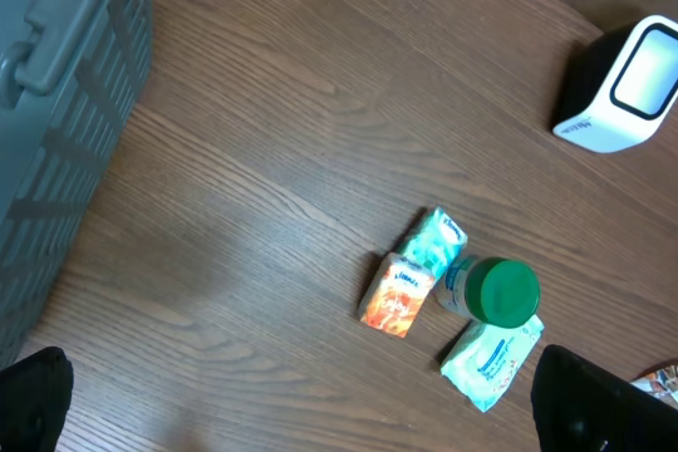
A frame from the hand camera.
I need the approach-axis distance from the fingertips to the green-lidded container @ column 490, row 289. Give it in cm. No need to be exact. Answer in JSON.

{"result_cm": 24}

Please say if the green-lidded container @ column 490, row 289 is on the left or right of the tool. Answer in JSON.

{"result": "right"}

